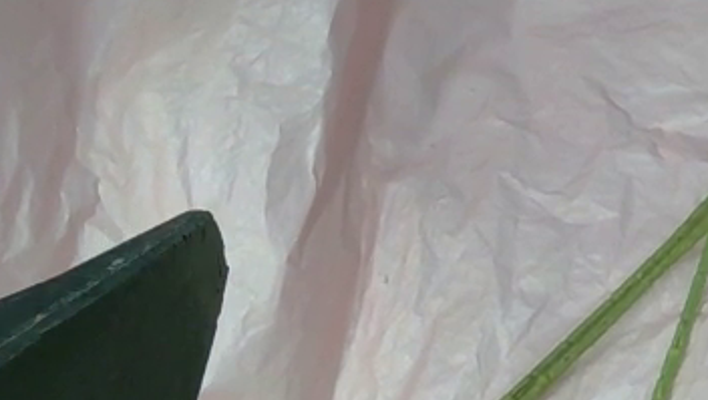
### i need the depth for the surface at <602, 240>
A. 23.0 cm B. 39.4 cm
B

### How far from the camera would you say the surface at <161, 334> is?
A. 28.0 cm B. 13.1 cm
B

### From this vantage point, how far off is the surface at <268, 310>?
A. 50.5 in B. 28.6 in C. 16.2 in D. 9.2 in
C

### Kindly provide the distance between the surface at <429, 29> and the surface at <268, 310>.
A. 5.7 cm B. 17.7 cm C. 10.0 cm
B

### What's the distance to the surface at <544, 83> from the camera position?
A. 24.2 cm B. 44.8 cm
B

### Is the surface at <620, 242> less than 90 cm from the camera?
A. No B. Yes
B

